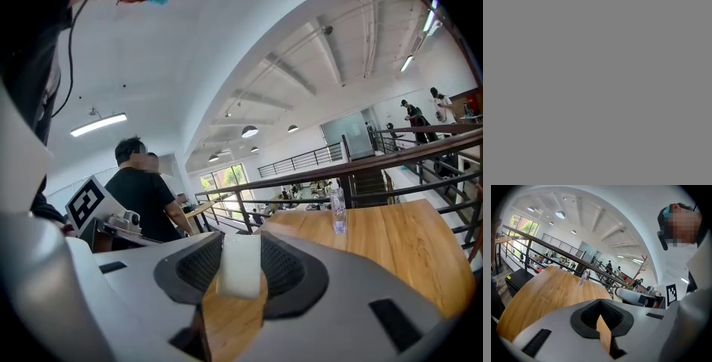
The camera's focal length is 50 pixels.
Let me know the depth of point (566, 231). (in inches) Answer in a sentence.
I'd say 156.1 inches.
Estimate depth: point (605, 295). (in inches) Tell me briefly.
Roughly 29.3 inches.
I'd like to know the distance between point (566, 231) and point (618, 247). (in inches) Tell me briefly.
Straight line: 223.3 inches.
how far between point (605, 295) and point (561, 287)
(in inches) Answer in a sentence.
It comes to 22.9 inches.
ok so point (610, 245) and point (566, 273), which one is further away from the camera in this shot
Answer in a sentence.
It's point (610, 245).
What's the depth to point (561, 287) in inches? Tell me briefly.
Somewhere near 16.4 inches.
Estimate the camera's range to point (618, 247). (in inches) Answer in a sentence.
That's 186.8 inches.
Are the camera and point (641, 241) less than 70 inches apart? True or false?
True.
